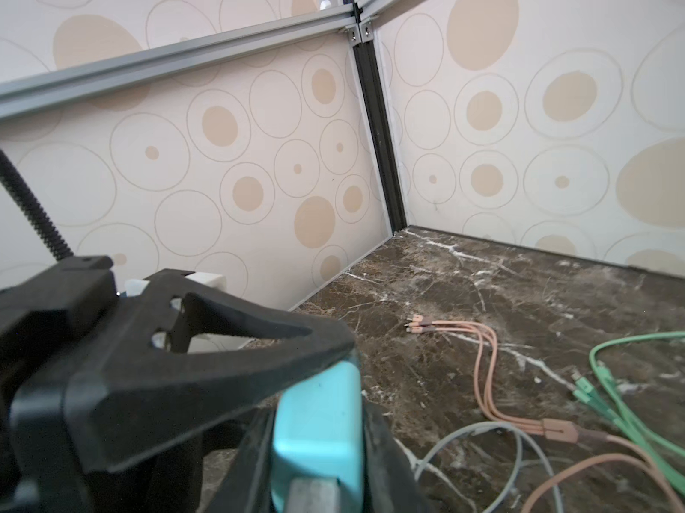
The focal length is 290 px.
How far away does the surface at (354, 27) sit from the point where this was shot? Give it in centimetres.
54.8 cm.
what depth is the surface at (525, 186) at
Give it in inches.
Somewhere near 19.9 in.
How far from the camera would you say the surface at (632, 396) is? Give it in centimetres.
29.1 cm.
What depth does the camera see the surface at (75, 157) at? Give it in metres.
Roughly 0.355 m from the viewpoint.
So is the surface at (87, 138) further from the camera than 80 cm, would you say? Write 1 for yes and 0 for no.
0
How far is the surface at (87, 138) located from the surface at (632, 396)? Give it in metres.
I'd say 0.673 m.
